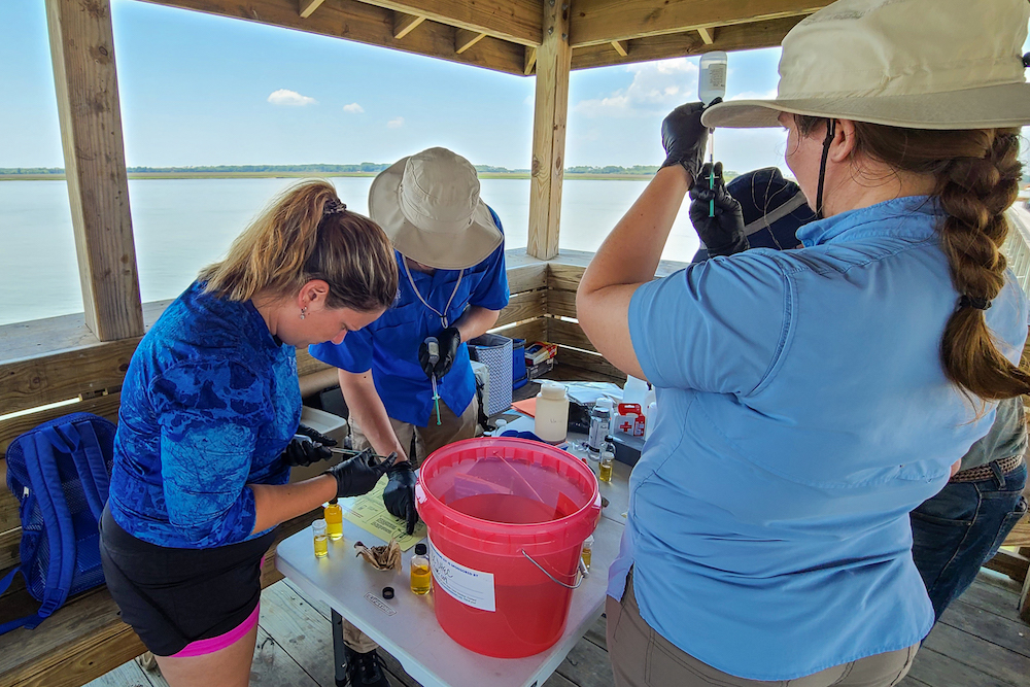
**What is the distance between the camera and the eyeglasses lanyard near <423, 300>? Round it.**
1.8 metres

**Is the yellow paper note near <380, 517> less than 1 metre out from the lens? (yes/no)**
no

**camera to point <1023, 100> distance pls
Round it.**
0.8 metres

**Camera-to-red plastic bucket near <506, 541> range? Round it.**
1.0 metres

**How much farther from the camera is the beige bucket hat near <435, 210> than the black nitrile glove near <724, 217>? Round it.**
0.3 metres

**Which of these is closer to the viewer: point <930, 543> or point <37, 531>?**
point <930, 543>

